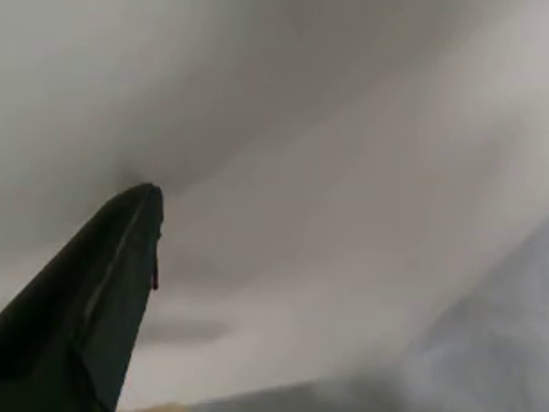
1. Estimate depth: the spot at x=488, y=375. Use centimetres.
~65.4 cm
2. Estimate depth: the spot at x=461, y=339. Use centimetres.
~67.5 cm
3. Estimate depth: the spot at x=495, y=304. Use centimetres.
~66.7 cm
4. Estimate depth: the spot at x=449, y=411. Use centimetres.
~66.4 cm
